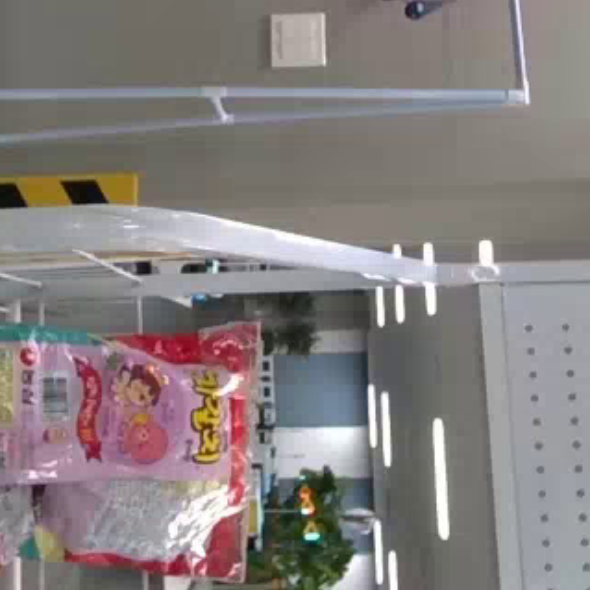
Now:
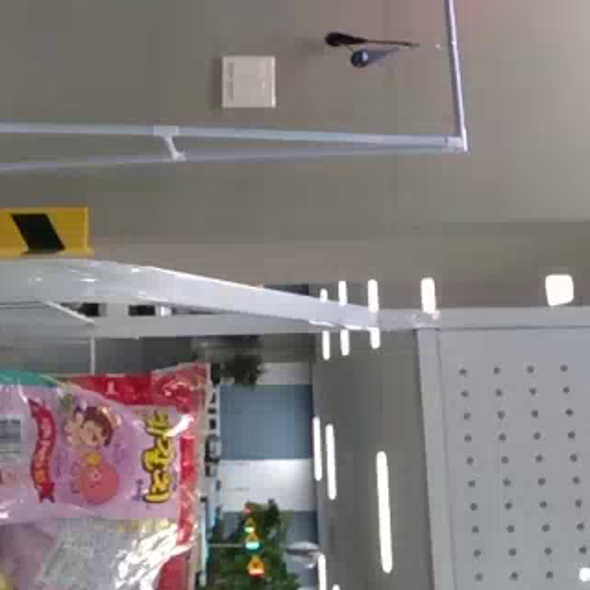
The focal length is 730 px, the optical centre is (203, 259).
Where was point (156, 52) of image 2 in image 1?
[203, 13]
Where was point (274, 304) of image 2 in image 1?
[326, 256]
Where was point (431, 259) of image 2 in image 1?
[490, 223]
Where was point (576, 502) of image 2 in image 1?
out of view
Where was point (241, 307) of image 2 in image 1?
[291, 258]
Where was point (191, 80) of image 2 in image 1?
[239, 40]
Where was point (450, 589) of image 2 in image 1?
[515, 554]
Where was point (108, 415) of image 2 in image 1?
[155, 374]
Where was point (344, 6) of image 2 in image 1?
out of view
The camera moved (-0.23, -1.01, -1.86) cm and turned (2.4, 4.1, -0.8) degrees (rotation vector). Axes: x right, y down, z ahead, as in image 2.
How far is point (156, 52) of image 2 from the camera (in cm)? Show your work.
Same point in image 1: (203, 13)
Lens distortion: small
With the camera's turn undone = (203, 13) rotated by (-2.4, -4.1, 0.8) degrees = (154, 46)
Parallax in y = 46 - 52 = -6 px, too small to triangulate
Depth by eye: about 166.3 cm
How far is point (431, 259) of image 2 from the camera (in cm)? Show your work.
Same point in image 1: (490, 223)
Lens distortion: small
With the camera's turn undone = (490, 223) rotated by (-2.4, -4.1, 0.8) degrees = (431, 258)
Parallax in y = 258 - 259 = -1 px, too small to triangulate
Depth by eye: about 185.0 cm
